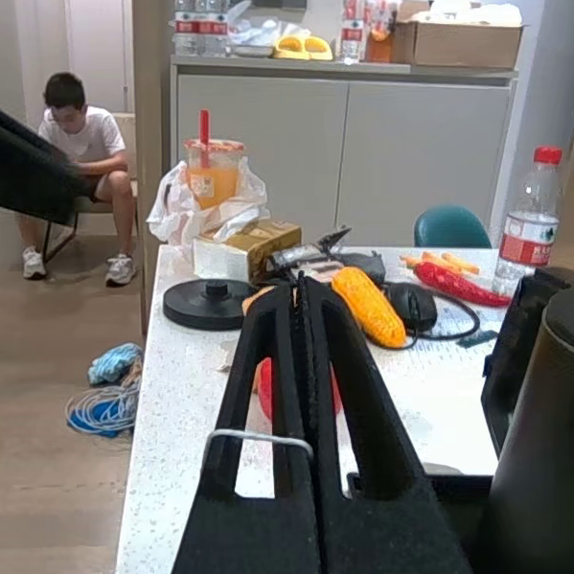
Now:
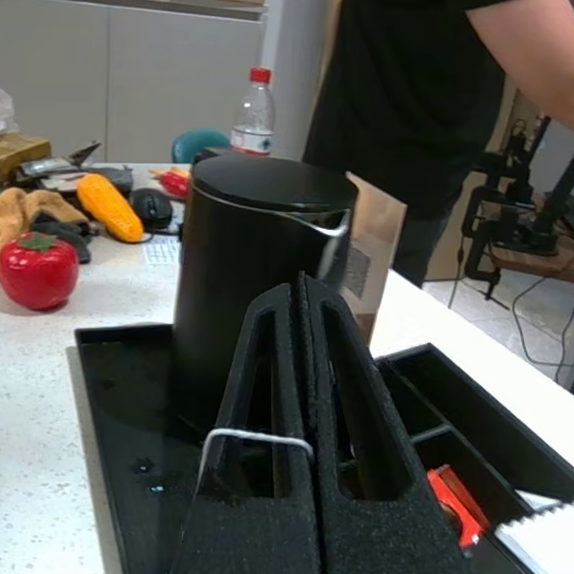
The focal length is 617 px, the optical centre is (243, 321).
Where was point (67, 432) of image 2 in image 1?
out of view
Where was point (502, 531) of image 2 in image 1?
out of view
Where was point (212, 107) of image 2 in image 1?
[455, 181]
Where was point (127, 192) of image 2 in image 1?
[383, 286]
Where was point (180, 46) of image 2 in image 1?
[419, 117]
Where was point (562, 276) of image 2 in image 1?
out of view
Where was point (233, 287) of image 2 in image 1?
out of view
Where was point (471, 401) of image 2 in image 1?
out of view
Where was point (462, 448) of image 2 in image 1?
out of view
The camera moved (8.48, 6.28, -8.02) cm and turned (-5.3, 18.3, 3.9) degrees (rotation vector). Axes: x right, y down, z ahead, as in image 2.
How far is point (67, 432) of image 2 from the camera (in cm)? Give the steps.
Same point in image 1: out of view, so can't triangulate
Estimated depth ≈ 45.9 cm
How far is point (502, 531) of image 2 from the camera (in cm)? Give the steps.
Same point in image 1: out of view, so can't triangulate
Estimated depth ≈ 20.1 cm
